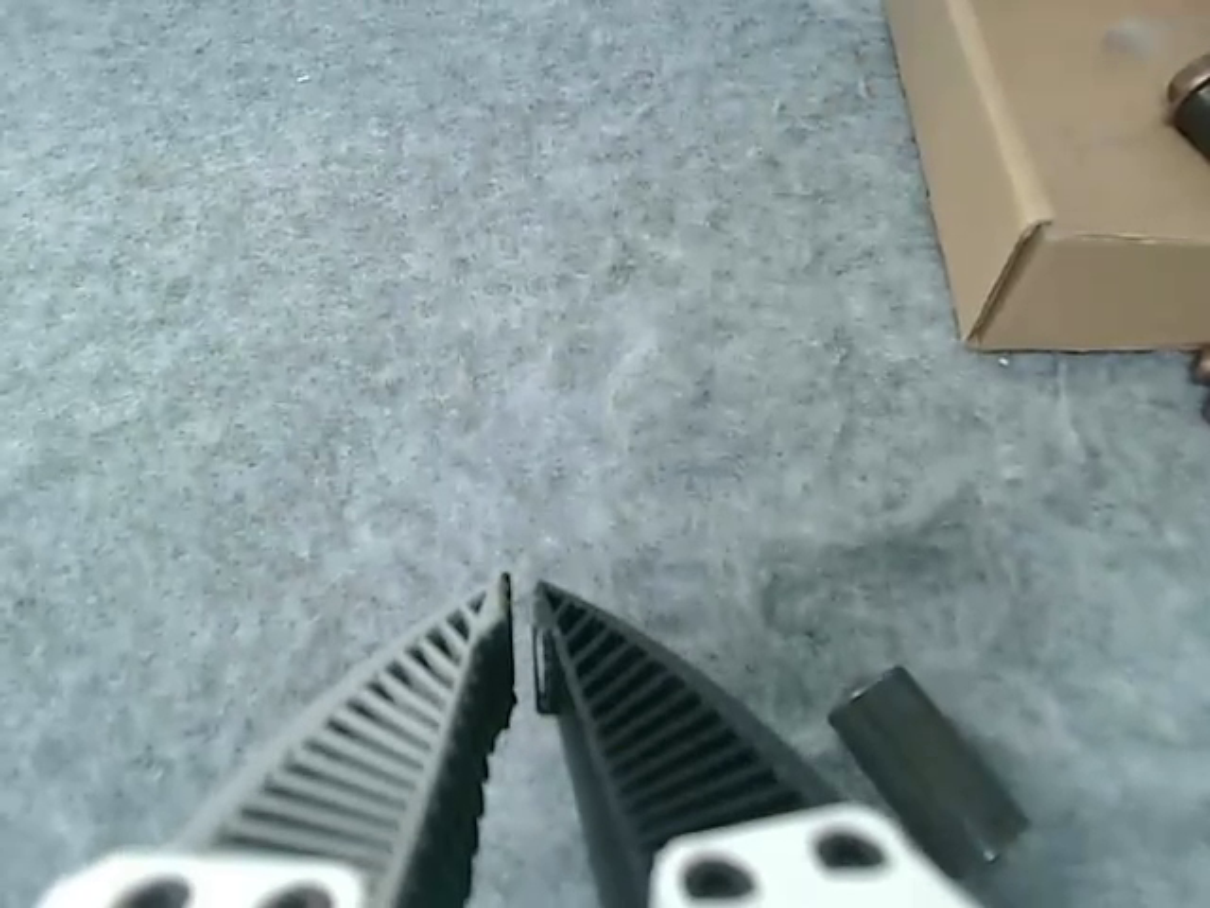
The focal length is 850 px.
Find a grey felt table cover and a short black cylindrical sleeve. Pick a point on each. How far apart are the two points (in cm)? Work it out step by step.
Grey felt table cover: at (379, 284), depth ~ 21.8 cm
Short black cylindrical sleeve: at (929, 768), depth ~ 15.2 cm
Gap across the image ~ 15.2 cm
Depth gap = 21.8 - 15.2 = 6.6 cm
Straight-line distance = sqrt(gap across the image**2 + depth gap**2) = sqrt(15.2**2 + 6.6**2) = 16.6 cm
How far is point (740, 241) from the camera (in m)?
0.21
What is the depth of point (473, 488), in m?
0.19
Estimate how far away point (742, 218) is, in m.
0.22
